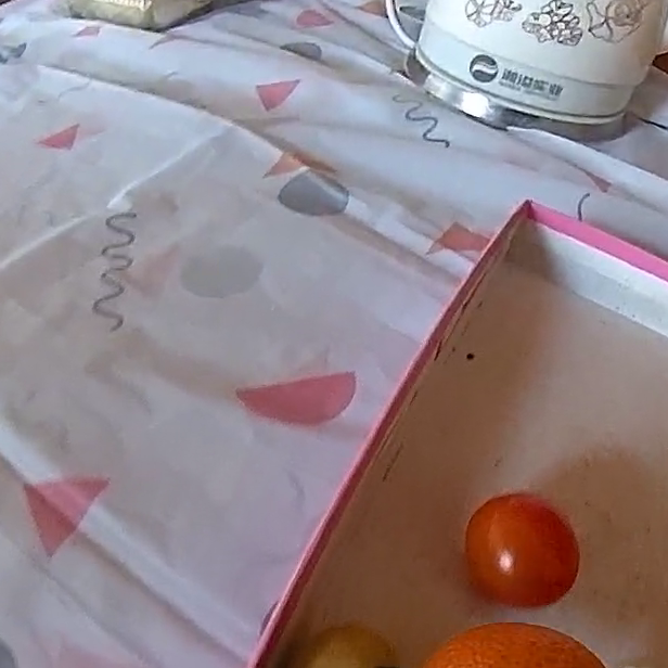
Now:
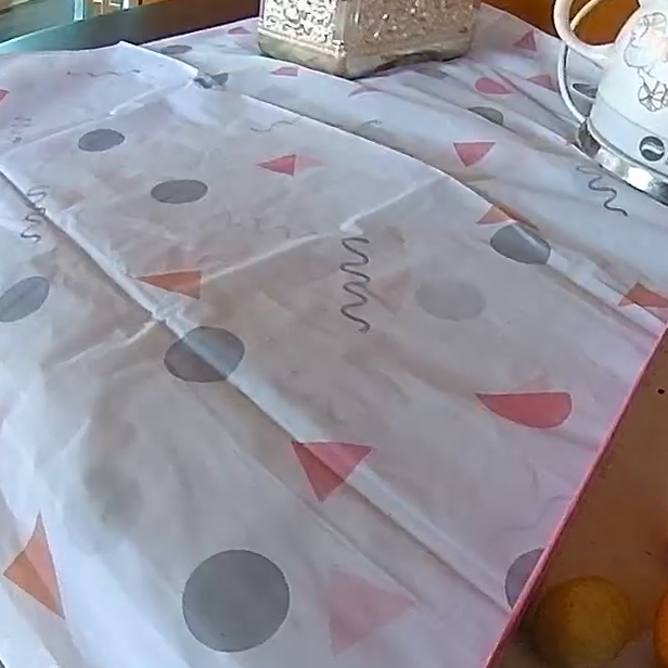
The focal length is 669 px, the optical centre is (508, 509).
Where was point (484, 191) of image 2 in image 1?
[279, 137]
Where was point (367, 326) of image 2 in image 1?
[120, 322]
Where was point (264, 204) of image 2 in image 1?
[32, 189]
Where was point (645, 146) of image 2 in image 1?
[476, 67]
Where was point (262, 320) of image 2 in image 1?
[6, 334]
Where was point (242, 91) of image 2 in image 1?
[38, 61]
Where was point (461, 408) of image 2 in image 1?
[215, 411]
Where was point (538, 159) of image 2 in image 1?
[349, 93]
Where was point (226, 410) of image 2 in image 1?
out of view
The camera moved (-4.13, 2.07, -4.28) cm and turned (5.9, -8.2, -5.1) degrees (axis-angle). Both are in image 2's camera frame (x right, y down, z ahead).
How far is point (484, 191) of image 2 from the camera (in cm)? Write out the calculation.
Same point in image 1: (279, 137)
Lens distortion: too large to triangulate
Depth by eye: about 34.5 cm
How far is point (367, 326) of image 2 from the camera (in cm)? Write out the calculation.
Same point in image 1: (120, 322)
Lens distortion: too large to triangulate
Depth by eye: about 25.7 cm
